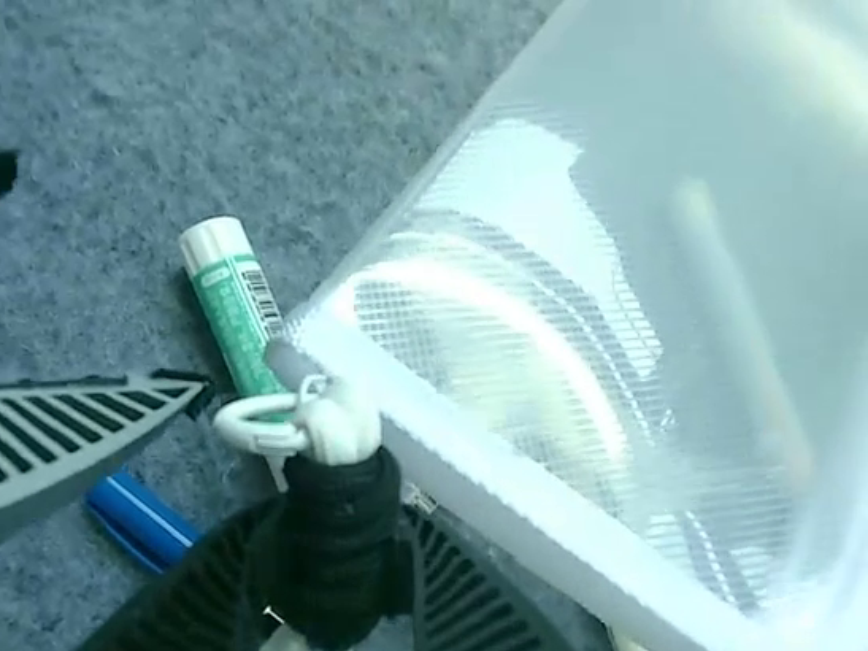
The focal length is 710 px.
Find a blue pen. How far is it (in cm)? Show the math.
Position in the image: (149, 531)
Edge pixels: (119, 542), (157, 499)
Span in pixels = √((157 − 119)² + (542 − 499)²) = 57 px
Real span ≈ 1.6 cm
Depth = focal length × real span / span in pixels = 710 × 1.6 / 57 = 19.9 cm
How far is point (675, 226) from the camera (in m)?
0.215
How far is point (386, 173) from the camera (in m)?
0.217
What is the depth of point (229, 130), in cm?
21.9
